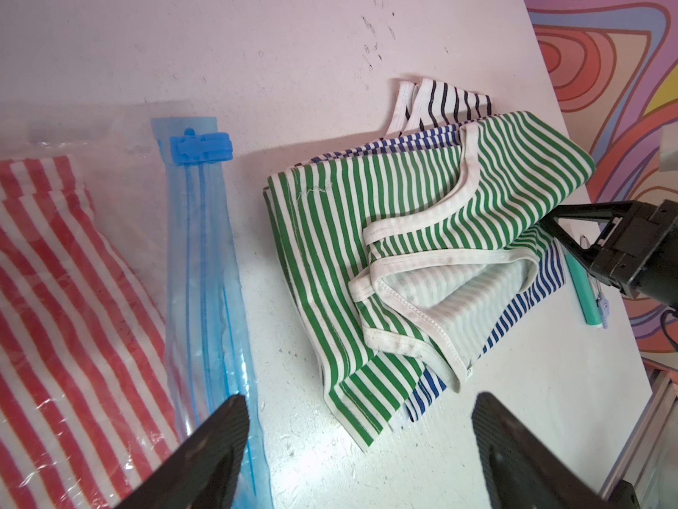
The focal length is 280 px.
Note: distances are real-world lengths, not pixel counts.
Prompt: Distance from the spot at pixel (634, 54) to the spot at pixel (54, 314)? Use a full sentence.
Response: The vector from the spot at pixel (54, 314) to the spot at pixel (634, 54) has a length of 64.2 cm.

Prompt: How much distance separates the camera from the spot at pixel (634, 54)? Use a full sentence.
Response: In camera coordinates, the spot at pixel (634, 54) has a depth of 35.4 cm.

Prompt: Check if the spot at pixel (401, 174) is closer to camera than the spot at pixel (54, 314).
Response: Nope

Prompt: What's the range from the camera to the spot at pixel (626, 457)? Use a full sentence.
Response: The distance between the lens and the spot at pixel (626, 457) is 35.2 cm.

Prompt: Which of these two is further from the camera: the spot at pixel (596, 159), the spot at pixel (593, 279)? Use a full sentence.
Response: Comparing how far the spot at pixel (596, 159) and the spot at pixel (593, 279) are from the camera, the farther is the spot at pixel (596, 159).

Prompt: What depth would a depth sensor at the camera report for the spot at pixel (287, 68)? Use a full sentence.
Response: Looking through the camera, the spot at pixel (287, 68) is about 22.6 cm away.

